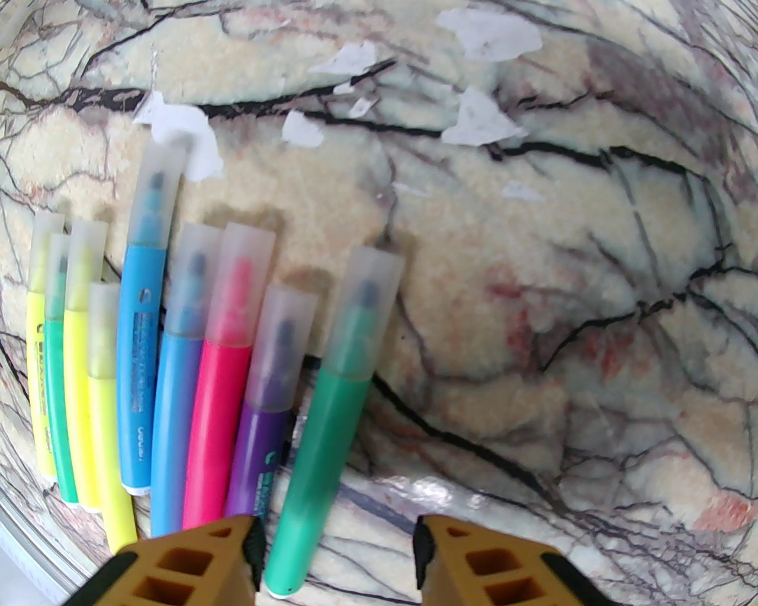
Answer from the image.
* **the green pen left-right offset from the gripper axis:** 0.008 meters to the left
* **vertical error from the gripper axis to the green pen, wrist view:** 0.004 meters up
